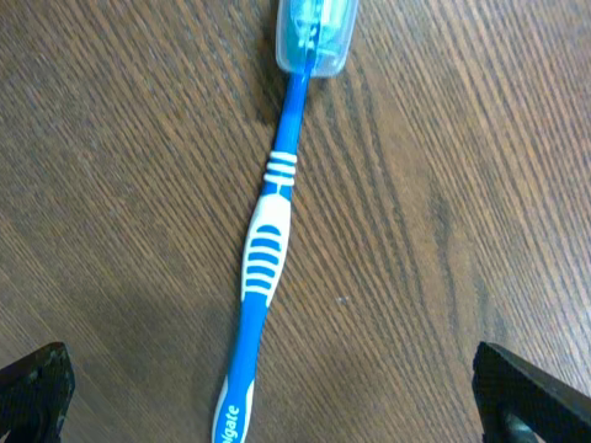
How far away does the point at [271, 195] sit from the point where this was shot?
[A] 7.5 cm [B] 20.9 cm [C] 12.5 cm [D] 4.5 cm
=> [C]
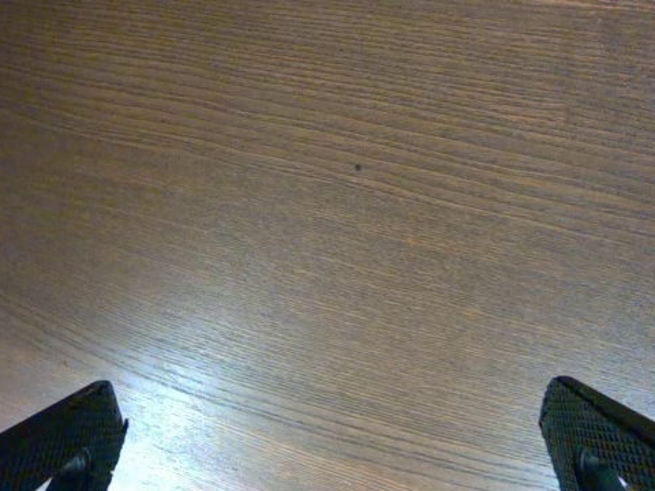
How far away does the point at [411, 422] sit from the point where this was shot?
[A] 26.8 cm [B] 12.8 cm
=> [A]
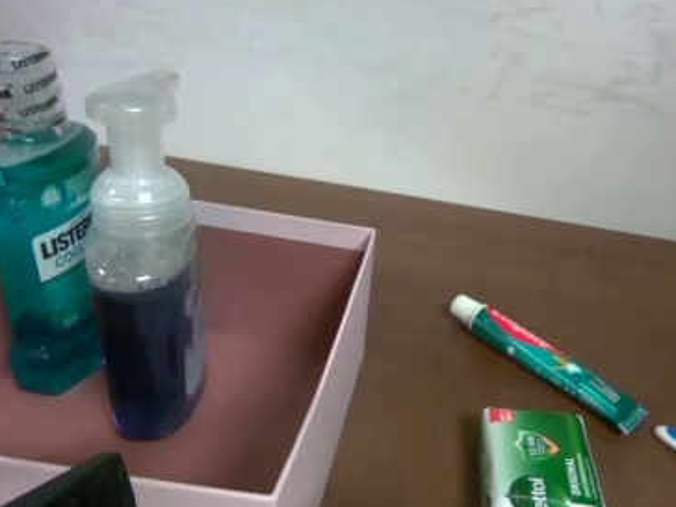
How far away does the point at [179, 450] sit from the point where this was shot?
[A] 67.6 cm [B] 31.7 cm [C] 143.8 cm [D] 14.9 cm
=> [B]
